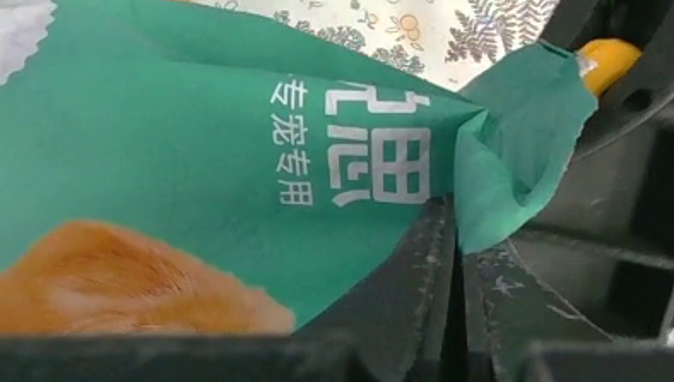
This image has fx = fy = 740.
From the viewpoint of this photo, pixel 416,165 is 6.3 inches away.
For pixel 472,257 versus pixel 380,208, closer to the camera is pixel 472,257.
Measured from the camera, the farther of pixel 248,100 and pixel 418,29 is pixel 418,29.
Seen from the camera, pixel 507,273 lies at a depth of 3.9 inches.
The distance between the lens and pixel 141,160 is 7.1 inches.
